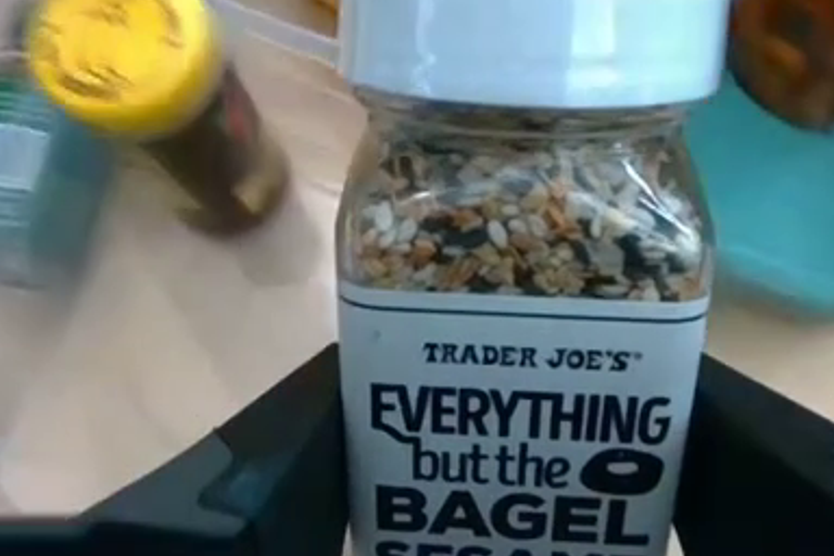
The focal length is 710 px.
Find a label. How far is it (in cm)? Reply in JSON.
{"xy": [378, 511], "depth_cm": 8.4}
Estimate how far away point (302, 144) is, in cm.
30.2
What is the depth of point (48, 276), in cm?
26.5
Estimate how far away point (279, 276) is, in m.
0.287
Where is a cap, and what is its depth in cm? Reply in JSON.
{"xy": [528, 29], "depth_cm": 6.4}
